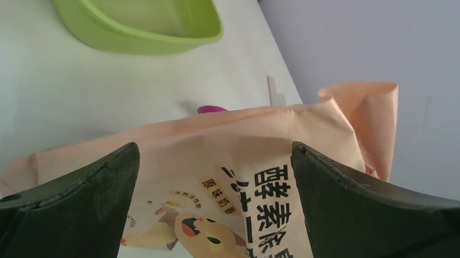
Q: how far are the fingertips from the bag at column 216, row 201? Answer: approx. 4.9 centimetres
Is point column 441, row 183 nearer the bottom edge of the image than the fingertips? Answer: yes
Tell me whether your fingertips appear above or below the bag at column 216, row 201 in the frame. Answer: above
